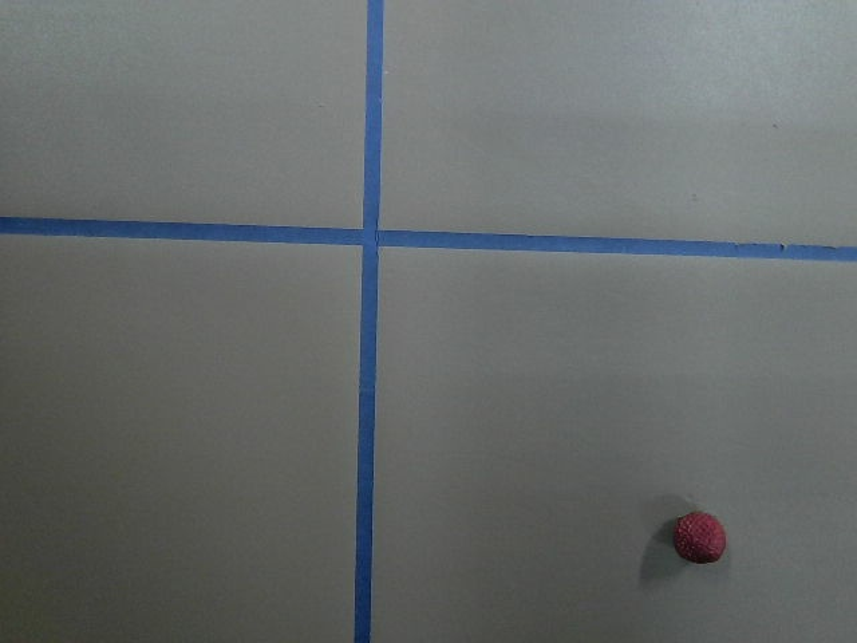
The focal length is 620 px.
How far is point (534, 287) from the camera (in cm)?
38.6
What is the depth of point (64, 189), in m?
0.36
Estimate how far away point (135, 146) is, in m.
0.37
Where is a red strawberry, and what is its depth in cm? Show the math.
Location: (698, 536)
Endpoints: (700, 512), (700, 563)
Span in the image = 563 - 512 = 51 px
Real span ≈ 2.9 cm
Depth = focal length · real span / span in the image = 620 · 2.9 / 51 = 35.3 cm
